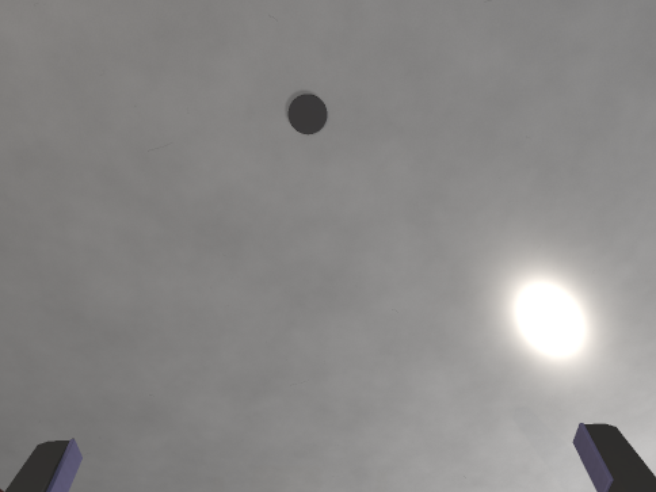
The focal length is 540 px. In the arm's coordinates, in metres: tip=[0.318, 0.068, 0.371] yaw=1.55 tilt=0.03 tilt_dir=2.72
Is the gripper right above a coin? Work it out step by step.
Coin: at (308, 114)
Going straight down, the gripper lands at: (313, 106)
Offset right in the image ≈ -0.004 m
Offset up in the image ≈ -0.004 m
Image right, in the arm's axes = (cos(yaw), sin(yaw)) = (cos(1.55), sin(1.55)) = (0.021, 1.000)
Image up, in the arm's axes = (-sin(yaw), cos(yaw)) = (-1.000, 0.021)
Move = offset right * image right + offset up * image up = -0.004 * (0.021, 1.000) + (-0.004) * (-1.000, 0.021) = (0.004, -0.004) m
New position = tip + move = (0.318, 0.068) + (0.004, -0.004) = (0.322, 0.064) m
Distance to move = sqrt(0.004^2 + (-0.004)^2) = 0.006 m
Lined up (within 0.02 m)? 0.006 < 0.02, so yes
